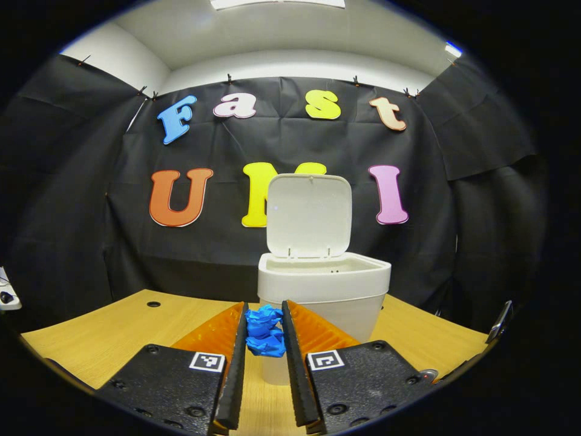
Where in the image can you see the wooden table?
[123, 338]

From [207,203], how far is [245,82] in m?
0.781

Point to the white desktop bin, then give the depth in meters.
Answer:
[324,284], 0.225 meters

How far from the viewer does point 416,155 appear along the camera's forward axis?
75.4 centimetres

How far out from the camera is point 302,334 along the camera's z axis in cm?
9.2

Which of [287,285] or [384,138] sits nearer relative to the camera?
[287,285]

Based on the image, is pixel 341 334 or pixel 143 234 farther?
pixel 143 234

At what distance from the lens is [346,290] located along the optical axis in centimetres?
22.0

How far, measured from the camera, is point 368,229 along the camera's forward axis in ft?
2.375

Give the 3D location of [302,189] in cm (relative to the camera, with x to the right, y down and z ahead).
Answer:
(2.6, -6.5, 39.4)

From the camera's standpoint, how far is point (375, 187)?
2.416 ft

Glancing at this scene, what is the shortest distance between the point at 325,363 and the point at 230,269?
67.8 cm

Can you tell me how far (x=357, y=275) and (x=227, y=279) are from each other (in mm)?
583

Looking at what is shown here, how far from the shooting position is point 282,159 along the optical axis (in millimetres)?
758

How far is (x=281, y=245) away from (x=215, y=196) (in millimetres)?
452

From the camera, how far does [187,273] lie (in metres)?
0.652

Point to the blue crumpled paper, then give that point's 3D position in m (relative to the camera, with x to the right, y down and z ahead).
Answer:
[264,333], at (-0.015, 0.087, 0.106)

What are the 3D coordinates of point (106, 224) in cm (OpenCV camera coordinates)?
(-81.5, 2.9, 57.5)

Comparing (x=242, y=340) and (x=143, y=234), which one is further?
(x=143, y=234)

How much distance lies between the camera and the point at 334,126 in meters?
0.792
